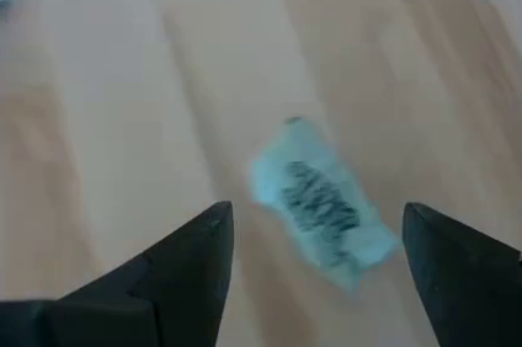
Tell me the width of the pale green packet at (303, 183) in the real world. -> 2.8 centimetres
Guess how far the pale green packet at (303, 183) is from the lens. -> 13.2 centimetres
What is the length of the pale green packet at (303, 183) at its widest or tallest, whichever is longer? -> 5.1 centimetres
